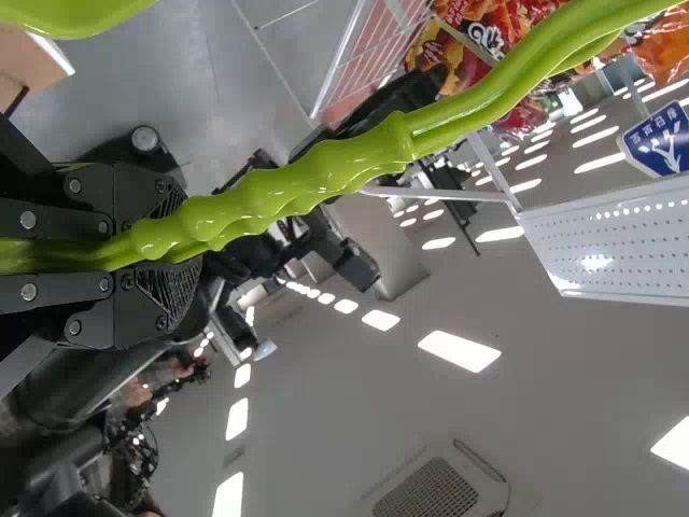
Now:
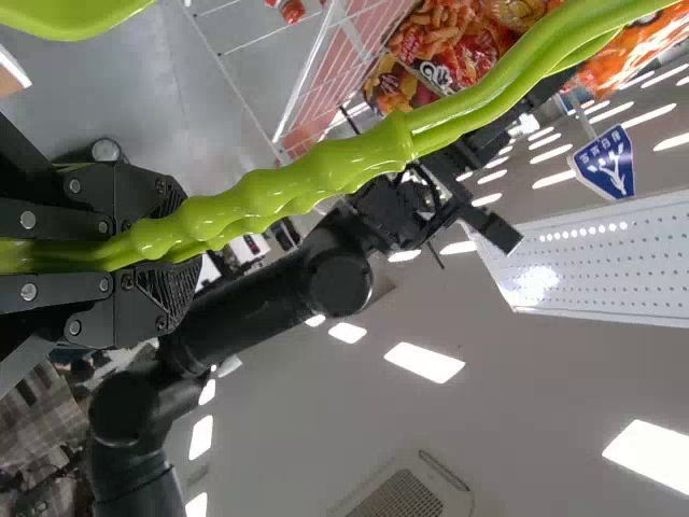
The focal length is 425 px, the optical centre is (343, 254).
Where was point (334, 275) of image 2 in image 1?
moved
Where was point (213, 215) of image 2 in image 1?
moved
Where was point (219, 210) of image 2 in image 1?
moved
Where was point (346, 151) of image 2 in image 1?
moved
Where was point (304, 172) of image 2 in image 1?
moved
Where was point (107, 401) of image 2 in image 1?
moved
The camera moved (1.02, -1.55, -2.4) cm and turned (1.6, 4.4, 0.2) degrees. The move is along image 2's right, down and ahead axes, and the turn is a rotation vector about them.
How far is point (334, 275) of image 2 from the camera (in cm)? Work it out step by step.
Same point in image 1: it moved, so can't triangulate
Depth by eye ≈ 40.7 cm
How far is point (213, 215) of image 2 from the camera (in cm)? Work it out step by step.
Same point in image 1: it moved, so can't triangulate
Depth by eye ≈ 12.9 cm
